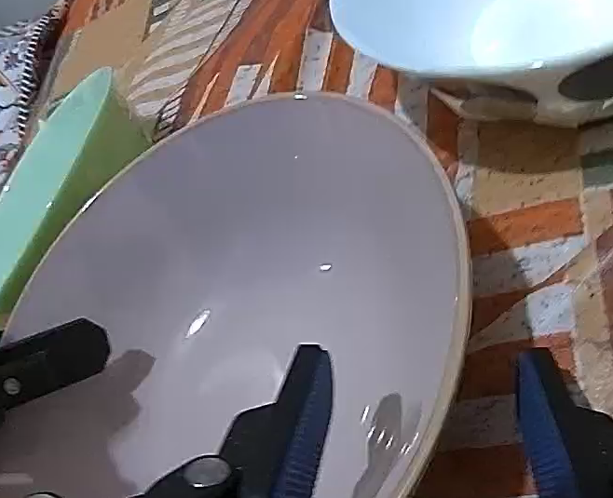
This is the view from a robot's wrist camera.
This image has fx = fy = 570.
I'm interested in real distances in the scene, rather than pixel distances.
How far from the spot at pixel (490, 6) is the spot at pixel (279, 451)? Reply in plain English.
8.2 in
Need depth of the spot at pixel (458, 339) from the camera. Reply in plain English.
Roughly 4.6 in from the viewpoint.
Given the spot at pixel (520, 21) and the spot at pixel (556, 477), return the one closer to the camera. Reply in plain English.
The spot at pixel (556, 477).
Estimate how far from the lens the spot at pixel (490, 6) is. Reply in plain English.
Approximately 8.7 in.
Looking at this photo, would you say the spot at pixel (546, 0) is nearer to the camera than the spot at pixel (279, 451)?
No
